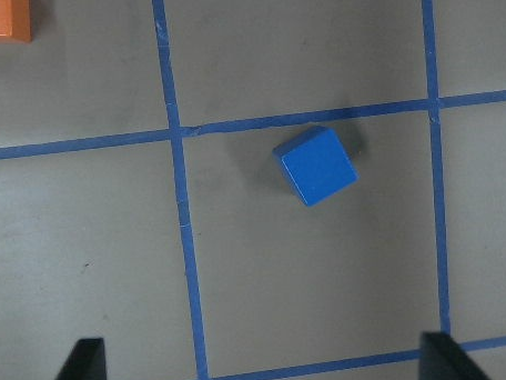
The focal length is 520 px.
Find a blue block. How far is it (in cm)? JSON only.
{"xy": [315, 165], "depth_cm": 42.1}
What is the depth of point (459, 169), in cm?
48.1
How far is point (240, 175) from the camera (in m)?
0.468
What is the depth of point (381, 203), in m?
0.480
